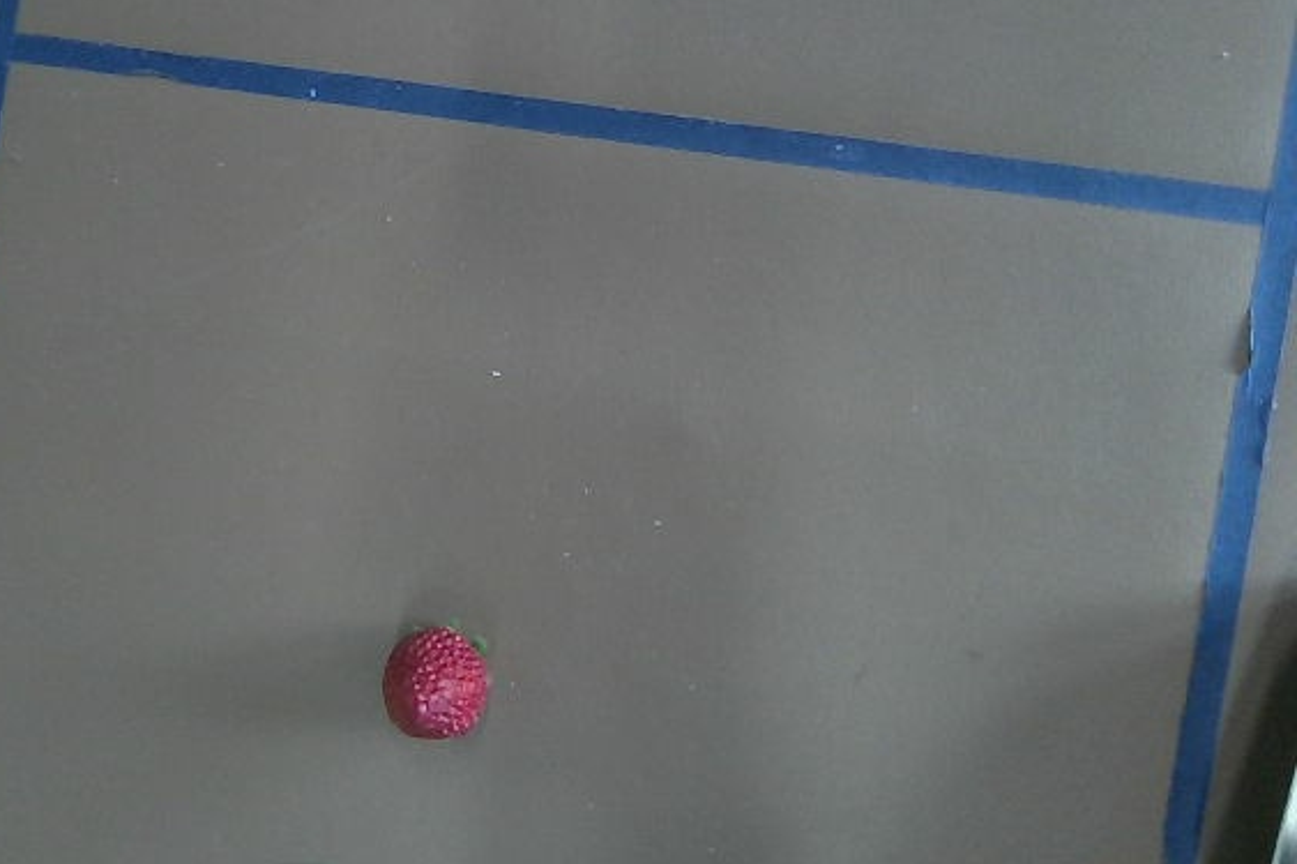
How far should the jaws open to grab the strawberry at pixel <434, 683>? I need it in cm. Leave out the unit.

3.1

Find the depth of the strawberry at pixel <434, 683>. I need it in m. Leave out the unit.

0.304

